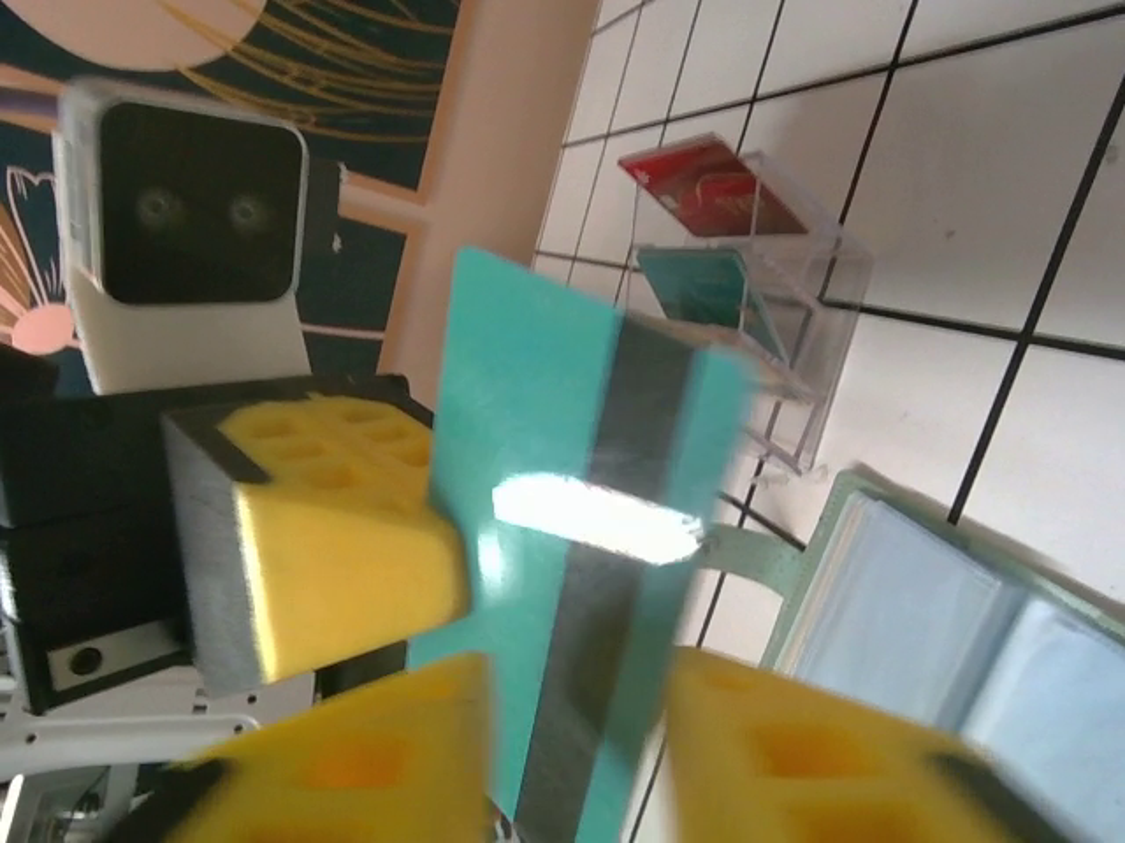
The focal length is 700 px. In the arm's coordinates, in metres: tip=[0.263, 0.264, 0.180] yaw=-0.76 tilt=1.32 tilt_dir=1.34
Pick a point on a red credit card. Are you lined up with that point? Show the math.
Red credit card: at (705, 185)
Where the gripper would land if lowered straight down: (581, 685)
Gap right in the picture ≈ -0.065 m (measured in the arm's xy plane; from this camera angle, the point appears right of the landing spot)
Gap up in the picture ≈ 0.217 m
Picture right, in the arm's axes = (cos(yaw), sin(yaw)) = (cos(-0.76), sin(-0.76)) = (0.725, -0.689)
Picture up, in the arm's axes = (-sin(yaw), cos(yaw)) = (0.689, 0.725)
Move = gap right · picture right + gap up · picture up = -0.065 · (0.725, -0.689) + 0.217 · (0.689, 0.725) = (0.102, 0.202) m
Target = tip + move = (0.263, 0.264) + (0.102, 0.202) = (0.365, 0.466) m
Length of the move = √(0.102² + 0.202²) = 0.226 m
Lined up (within 0.02 m)? 0.226 ≥ 0.02, so no
